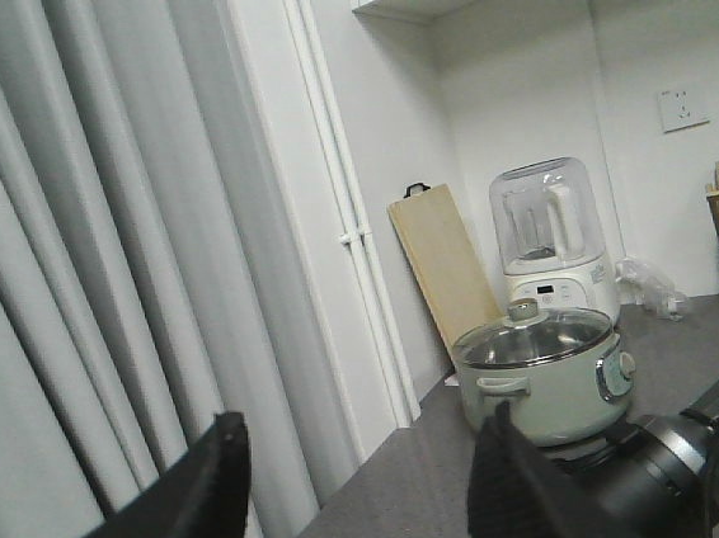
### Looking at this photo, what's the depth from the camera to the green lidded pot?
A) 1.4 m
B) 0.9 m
B

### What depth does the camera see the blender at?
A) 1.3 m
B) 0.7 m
A

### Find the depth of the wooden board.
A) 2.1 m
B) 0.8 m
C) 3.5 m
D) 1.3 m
D

